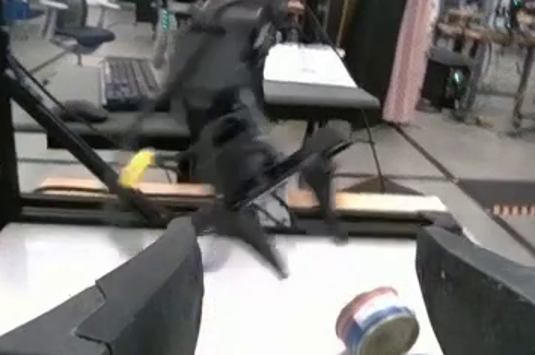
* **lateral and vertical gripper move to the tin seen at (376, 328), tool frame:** 9.7 centimeters right, then 28.1 centimeters down.
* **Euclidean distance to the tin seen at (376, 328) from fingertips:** 42.9 centimeters.
